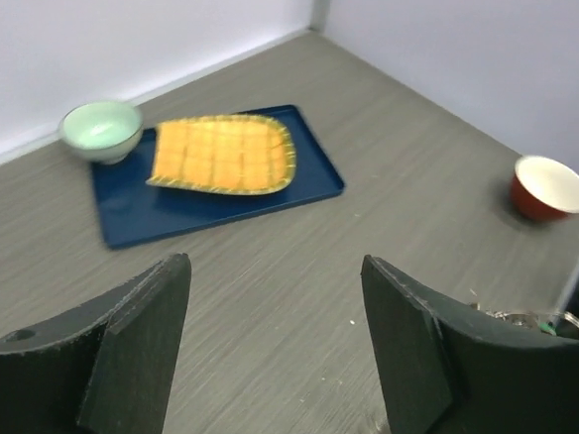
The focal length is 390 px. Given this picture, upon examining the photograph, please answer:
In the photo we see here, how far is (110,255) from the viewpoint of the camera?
496mm

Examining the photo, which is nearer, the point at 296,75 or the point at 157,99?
the point at 157,99

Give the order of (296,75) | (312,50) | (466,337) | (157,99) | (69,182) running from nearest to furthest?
(466,337)
(69,182)
(157,99)
(296,75)
(312,50)

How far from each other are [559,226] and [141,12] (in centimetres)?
76.7

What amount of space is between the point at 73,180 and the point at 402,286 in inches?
22.60

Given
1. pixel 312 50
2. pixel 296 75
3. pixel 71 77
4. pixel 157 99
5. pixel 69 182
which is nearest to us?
pixel 69 182

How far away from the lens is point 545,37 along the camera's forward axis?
25.85 inches

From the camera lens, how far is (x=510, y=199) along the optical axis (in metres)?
0.666

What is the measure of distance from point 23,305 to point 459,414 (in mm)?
505

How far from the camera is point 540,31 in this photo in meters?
0.658

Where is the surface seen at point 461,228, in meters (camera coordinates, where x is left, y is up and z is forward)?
(-0.269, -0.018, 0.610)

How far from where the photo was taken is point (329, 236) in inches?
22.22

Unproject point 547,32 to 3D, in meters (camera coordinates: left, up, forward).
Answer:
(-0.435, 0.312, 0.652)

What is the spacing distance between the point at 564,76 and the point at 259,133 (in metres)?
0.536

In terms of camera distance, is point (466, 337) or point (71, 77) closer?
point (466, 337)

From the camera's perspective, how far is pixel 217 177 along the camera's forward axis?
1.920 feet

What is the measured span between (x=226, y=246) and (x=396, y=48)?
610mm

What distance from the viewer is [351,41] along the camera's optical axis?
0.916 metres

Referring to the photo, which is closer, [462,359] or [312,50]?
[462,359]

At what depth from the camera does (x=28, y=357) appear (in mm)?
54

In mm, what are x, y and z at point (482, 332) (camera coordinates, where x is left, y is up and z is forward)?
(-37, -22, 74)

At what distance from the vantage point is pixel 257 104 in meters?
0.725

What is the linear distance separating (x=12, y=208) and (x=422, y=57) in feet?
2.600
